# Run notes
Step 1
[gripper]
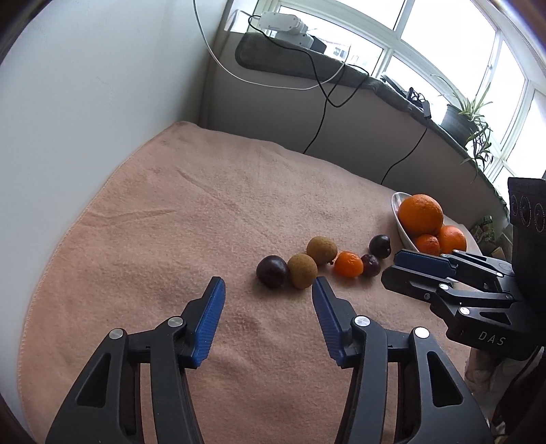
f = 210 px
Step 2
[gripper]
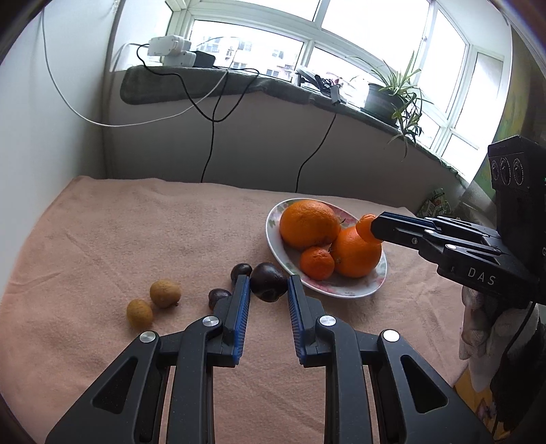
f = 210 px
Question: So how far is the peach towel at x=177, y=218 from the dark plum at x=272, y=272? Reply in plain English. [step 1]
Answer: About 3.8 inches.

